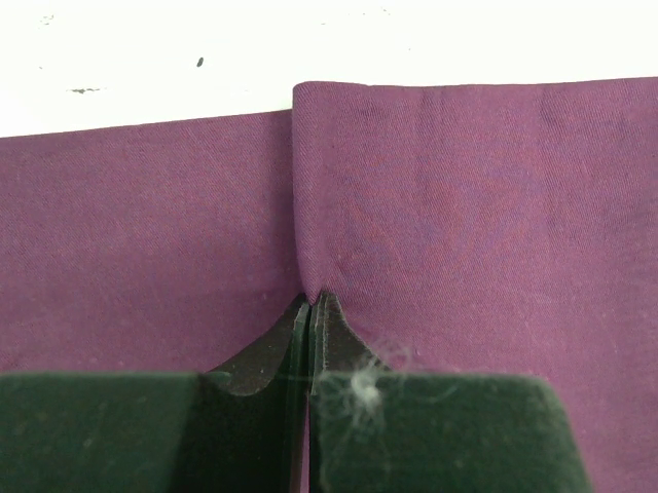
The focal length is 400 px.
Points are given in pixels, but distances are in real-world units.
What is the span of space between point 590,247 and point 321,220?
99 millimetres

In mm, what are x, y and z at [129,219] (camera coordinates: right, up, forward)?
(-67, 11, 131)

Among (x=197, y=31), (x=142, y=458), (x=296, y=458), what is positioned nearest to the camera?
(x=142, y=458)

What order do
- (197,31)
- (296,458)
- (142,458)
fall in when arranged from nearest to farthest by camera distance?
(142,458)
(296,458)
(197,31)

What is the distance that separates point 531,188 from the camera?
0.14 metres

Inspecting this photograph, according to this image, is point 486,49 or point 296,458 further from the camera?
point 486,49

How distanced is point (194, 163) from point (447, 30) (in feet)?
0.31

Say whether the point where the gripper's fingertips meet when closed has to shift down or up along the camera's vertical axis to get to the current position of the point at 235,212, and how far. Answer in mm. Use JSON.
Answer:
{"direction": "up", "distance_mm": 32}

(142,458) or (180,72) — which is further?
(180,72)

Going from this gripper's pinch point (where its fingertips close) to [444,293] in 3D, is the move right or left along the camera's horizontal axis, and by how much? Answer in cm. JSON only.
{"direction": "right", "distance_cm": 4.6}

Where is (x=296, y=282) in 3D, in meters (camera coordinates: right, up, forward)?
(-0.013, -0.011, 0.139)

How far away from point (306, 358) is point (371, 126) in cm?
8.3

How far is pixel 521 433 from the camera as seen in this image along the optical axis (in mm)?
30

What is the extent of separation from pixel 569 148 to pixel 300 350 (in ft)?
0.39

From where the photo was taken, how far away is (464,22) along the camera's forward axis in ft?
0.44

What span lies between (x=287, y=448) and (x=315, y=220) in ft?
0.27

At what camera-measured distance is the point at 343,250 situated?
0.14m

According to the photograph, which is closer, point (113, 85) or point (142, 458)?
point (142, 458)

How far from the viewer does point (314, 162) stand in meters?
0.13

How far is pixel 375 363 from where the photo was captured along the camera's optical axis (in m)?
0.08

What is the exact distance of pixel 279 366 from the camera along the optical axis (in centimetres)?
8.0

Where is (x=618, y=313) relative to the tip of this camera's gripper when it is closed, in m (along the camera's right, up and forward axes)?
(0.115, -0.005, 0.001)

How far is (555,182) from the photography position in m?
0.14

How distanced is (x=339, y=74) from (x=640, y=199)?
0.12 metres

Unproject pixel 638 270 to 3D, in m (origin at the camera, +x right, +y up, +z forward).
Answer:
(0.113, -0.007, 0.148)

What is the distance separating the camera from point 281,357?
8.5 centimetres

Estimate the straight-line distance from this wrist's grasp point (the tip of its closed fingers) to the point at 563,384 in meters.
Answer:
0.10
